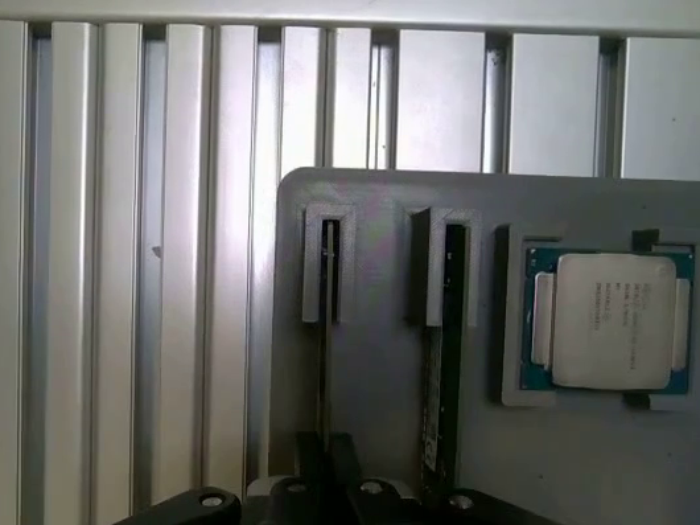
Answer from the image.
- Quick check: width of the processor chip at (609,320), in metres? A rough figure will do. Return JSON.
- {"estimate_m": 0.04}
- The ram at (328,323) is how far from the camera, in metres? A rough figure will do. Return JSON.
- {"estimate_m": 0.16}
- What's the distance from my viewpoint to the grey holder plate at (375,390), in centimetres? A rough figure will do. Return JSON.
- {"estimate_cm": 17}
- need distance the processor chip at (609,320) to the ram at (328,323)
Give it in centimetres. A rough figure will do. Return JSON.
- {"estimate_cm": 9}
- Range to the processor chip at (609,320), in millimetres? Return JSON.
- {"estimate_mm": 158}
